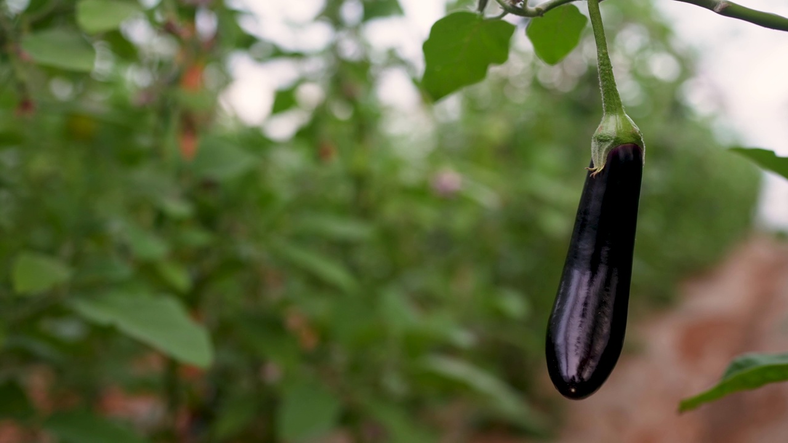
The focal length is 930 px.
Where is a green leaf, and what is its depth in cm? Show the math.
Pixel: (151, 324)
Opposite edges: (74, 299), (211, 347)
Span in pixels = sqrt((211 - 74)**2 + (347 - 299)**2) = 145 px
Physical span ~ 16.0 cm
Distance from the camera = focal length * physical span / span in pixels = 930 * 16.0 / 145 = 102.6 cm
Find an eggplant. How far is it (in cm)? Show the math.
Pixel: (596, 278)
Opposite edges: (572, 397), (624, 146)
Span in pixels = sqrt((624 - 572)**2 + (397 - 146)**2) = 256 px
Physical span ~ 16.1 cm
Distance from the camera = focal length * physical span / span in pixels = 930 * 16.1 / 256 = 58.5 cm
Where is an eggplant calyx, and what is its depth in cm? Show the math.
Pixel: (613, 138)
Opposite edges: (586, 168), (631, 119)
Span in pixels = sqrt((631 - 586)**2 + (168 - 119)**2) = 67 px
Physical span ~ 4.2 cm
Distance from the camera = focal length * physical span / span in pixels = 930 * 4.2 / 67 = 58.3 cm
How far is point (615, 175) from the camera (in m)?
0.590
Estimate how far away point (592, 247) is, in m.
0.587
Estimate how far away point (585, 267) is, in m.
0.587
